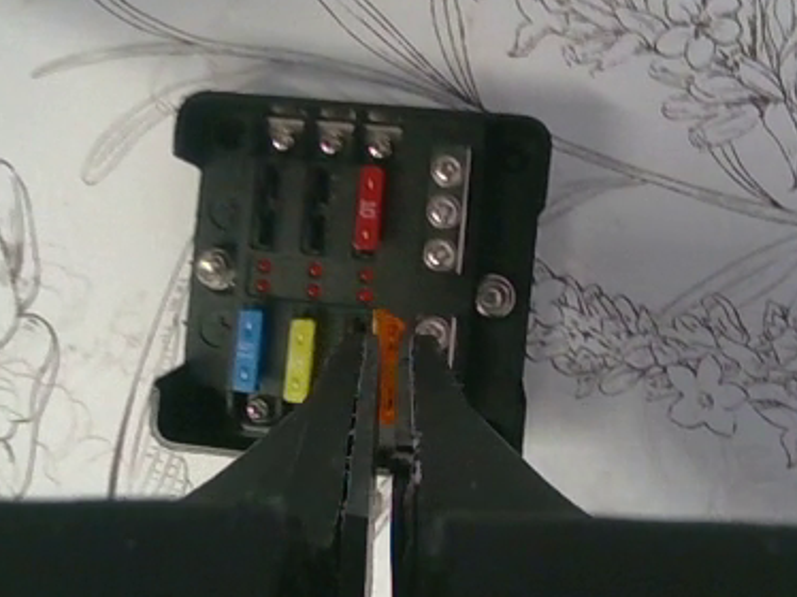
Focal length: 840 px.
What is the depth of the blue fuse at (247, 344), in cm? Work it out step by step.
Physical size: about 1.9 cm
Edge pixels: (244, 390), (251, 310)
Size in the image = sqrt((251 - 244)^2 + (390 - 310)^2) = 80 px
Depth = focal length * physical size / size in the image = 840 * 1.9 / 80 = 19.9 cm
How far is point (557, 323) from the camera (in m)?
0.222
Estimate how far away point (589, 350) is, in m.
0.221
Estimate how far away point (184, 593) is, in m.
0.032
